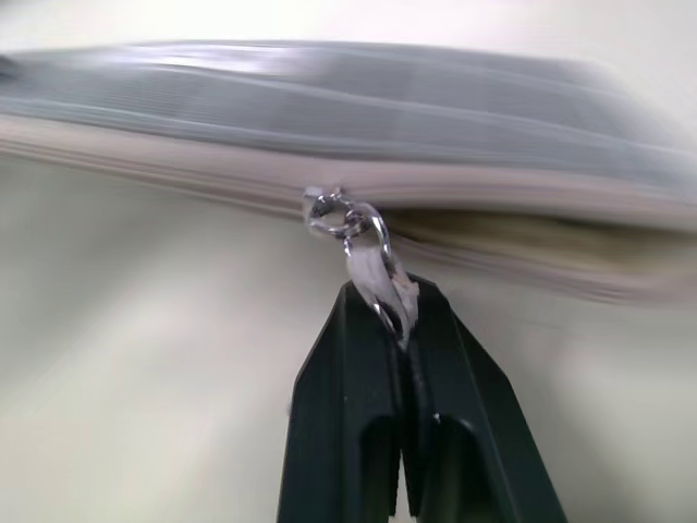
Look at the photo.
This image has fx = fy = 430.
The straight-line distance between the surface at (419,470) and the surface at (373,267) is 3 centimetres.
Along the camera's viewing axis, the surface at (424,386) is 6 centimetres out.
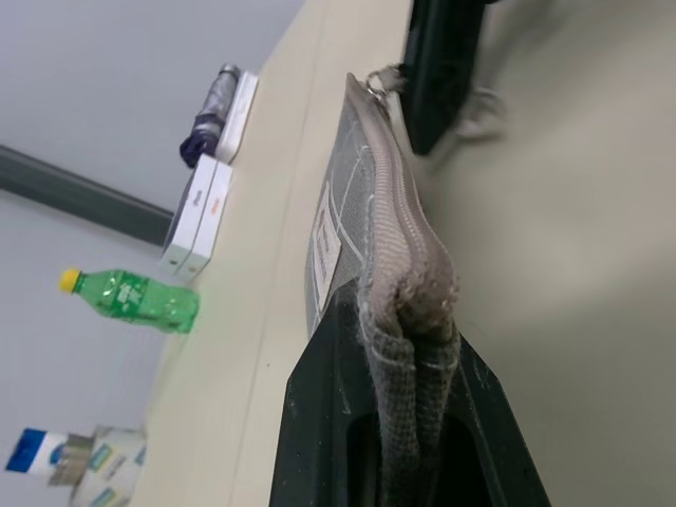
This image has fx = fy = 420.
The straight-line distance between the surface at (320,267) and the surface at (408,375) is 8 centimetres.
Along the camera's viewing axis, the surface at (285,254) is 32 centimetres out.
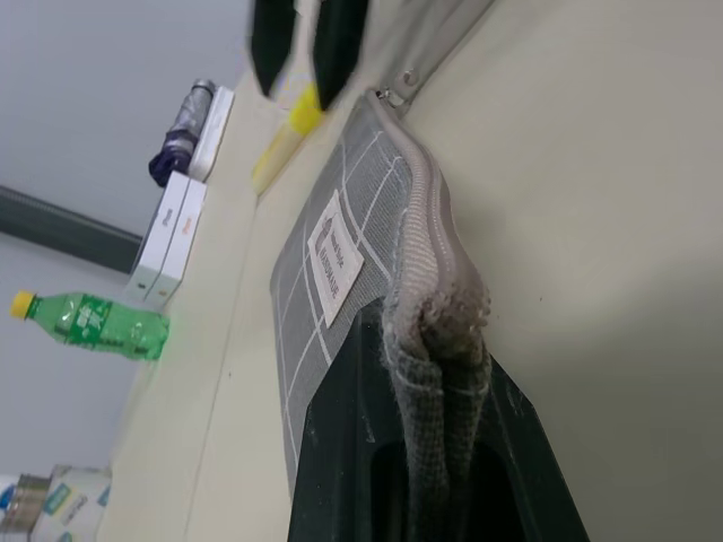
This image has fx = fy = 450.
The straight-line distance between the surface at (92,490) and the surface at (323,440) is 52 centimetres.
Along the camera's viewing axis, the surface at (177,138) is 64 centimetres out.
